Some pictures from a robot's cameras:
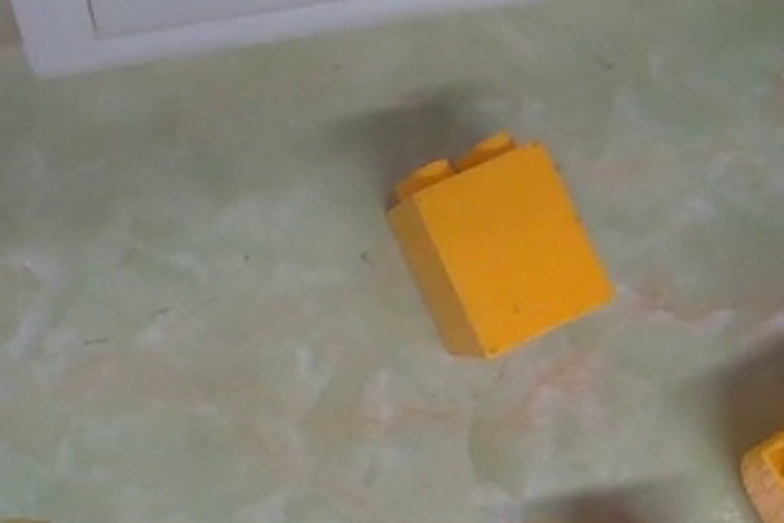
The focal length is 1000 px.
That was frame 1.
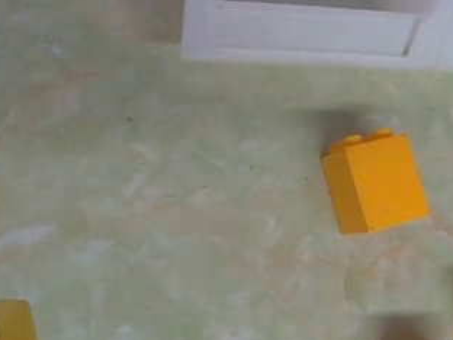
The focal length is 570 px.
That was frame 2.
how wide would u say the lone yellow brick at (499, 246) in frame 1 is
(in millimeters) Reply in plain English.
The width across the lone yellow brick at (499, 246) in frame 1 works out to 39 mm.

